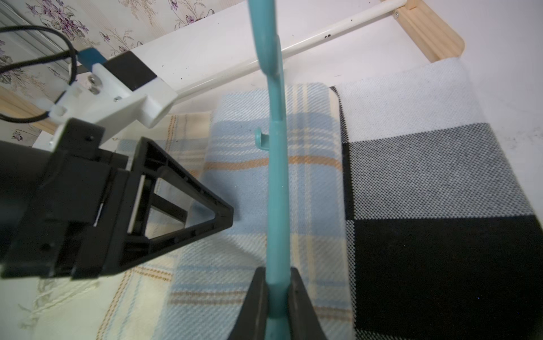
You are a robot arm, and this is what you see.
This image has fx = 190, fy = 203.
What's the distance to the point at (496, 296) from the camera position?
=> 4.9 in
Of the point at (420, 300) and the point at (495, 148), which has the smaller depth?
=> the point at (420, 300)
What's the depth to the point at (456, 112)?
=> 7.0 in
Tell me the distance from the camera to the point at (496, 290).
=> 4.9 in
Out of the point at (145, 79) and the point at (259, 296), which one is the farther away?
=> the point at (145, 79)
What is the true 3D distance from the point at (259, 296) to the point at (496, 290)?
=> 6.4 in
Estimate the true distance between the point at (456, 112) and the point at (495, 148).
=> 1.6 in
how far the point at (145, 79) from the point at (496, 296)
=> 12.0 in
